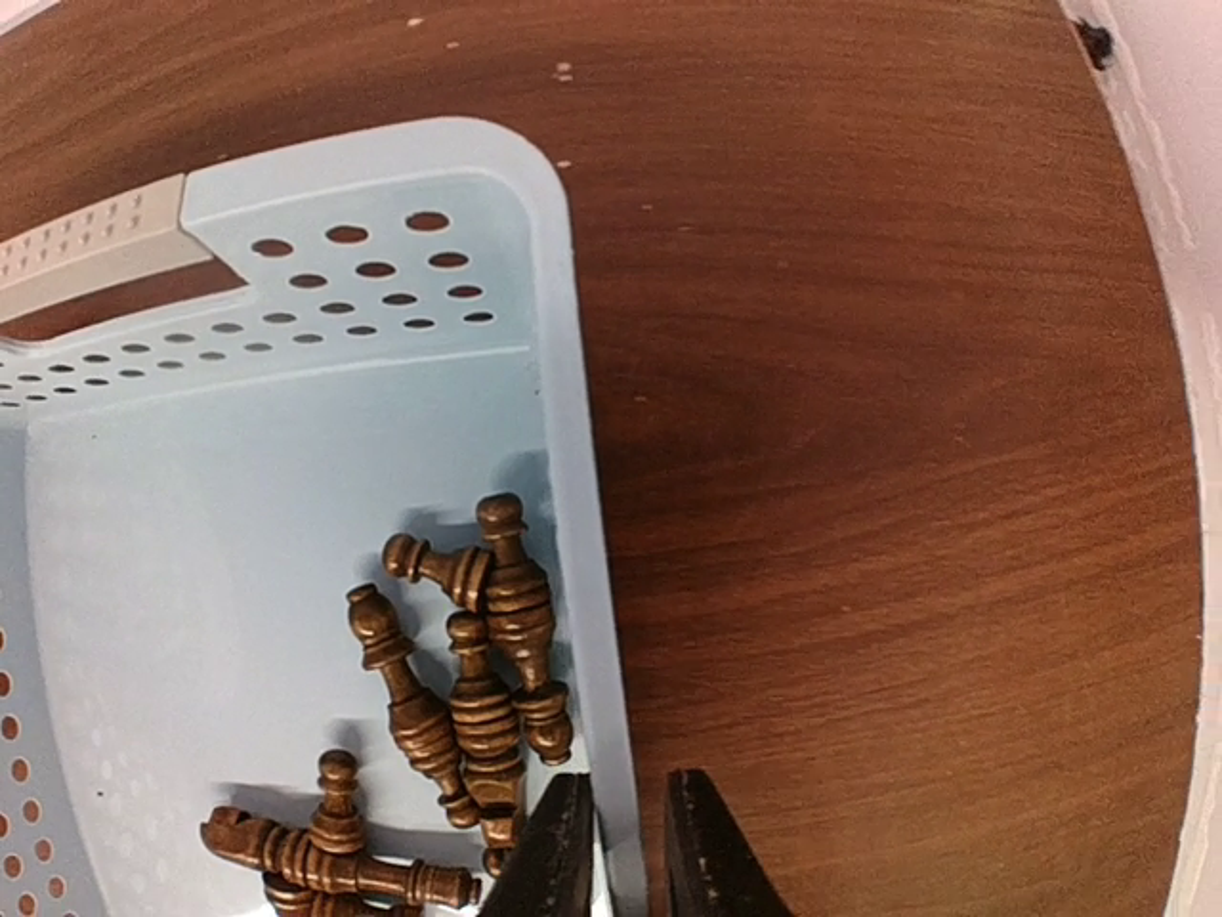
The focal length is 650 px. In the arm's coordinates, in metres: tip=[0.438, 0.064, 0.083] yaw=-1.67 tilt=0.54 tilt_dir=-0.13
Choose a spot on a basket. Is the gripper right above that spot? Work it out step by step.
Basket: at (214, 457)
Spot straight below the gripper: (630, 800)
Gap right in the image ≈ -0.116 m
Gap up in the image ≈ 0.064 m
Image right, in the arm's axes = (cos(yaw), sin(yaw)) = (cos(-1.67), sin(-1.67)) = (-0.099, -0.995)
Image up, in the arm's axes = (-sin(yaw), cos(yaw)) = (0.995, -0.099)
Move = gap right × image right + gap up × image up = -0.116 × (-0.099, -0.995) + 0.064 × (0.995, -0.099) = (0.075, 0.109) m
Goal = tip + move = (0.438, 0.064) + (0.075, 0.109) = (0.513, 0.173) m
Distance to move = √(0.075² + 0.109²) = 0.132 m
Lined up (within 0.02 m)? 0.132 ≥ 0.02, so no
